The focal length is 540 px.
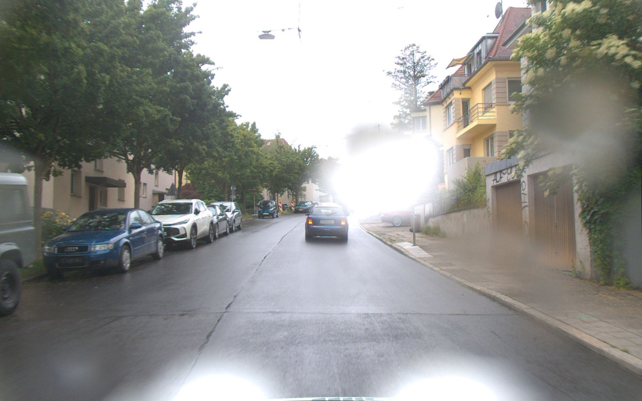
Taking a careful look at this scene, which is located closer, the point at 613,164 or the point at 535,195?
the point at 613,164

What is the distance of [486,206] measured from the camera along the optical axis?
1691 cm

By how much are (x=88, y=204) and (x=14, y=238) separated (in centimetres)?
1846

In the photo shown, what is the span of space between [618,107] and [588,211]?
6.78ft

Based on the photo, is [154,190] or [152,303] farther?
[154,190]

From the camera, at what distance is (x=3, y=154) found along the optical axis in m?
14.7

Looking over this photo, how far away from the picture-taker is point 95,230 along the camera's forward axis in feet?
40.2

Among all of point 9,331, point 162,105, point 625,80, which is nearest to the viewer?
point 9,331

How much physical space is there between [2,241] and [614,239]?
32.6 ft

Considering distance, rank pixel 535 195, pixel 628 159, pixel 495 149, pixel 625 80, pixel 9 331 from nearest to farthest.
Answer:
pixel 9 331
pixel 625 80
pixel 628 159
pixel 535 195
pixel 495 149

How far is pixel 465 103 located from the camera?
129 ft

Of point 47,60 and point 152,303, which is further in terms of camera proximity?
point 47,60

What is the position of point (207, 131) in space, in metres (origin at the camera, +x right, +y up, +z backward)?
(-5.15, 2.72, -23.40)

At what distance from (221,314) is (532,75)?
648 centimetres

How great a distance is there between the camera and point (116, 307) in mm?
7988

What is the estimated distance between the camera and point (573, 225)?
37.9 feet

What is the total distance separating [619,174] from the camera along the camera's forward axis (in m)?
9.67

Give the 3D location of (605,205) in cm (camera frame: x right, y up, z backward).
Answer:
(505, -13, -978)

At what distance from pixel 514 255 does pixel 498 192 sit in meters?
2.21

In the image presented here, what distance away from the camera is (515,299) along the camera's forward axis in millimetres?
8257

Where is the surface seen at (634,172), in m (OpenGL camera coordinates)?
(5.37, 0.41, -9.39)

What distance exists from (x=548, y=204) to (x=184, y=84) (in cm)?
1567

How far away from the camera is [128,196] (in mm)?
31715
